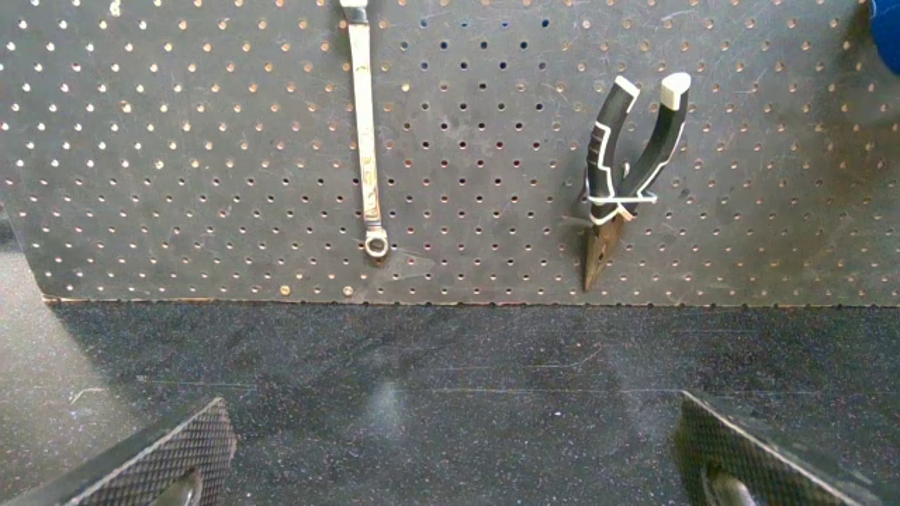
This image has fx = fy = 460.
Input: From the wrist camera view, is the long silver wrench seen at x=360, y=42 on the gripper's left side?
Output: Yes.
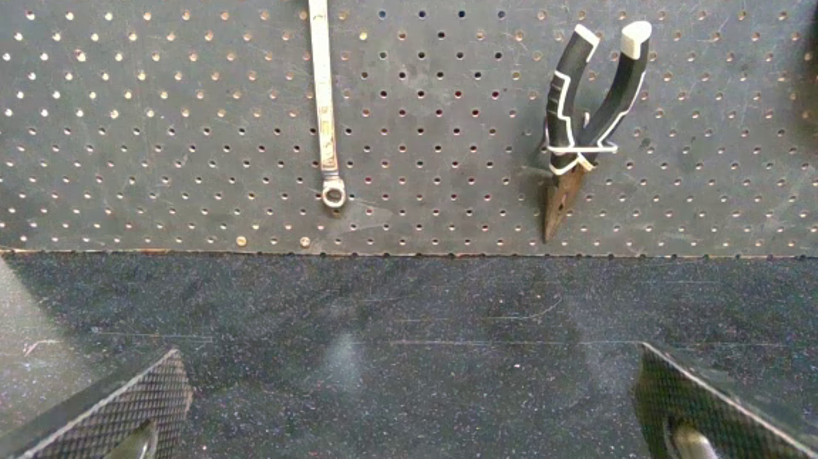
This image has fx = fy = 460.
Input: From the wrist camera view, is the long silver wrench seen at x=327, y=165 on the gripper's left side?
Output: Yes.
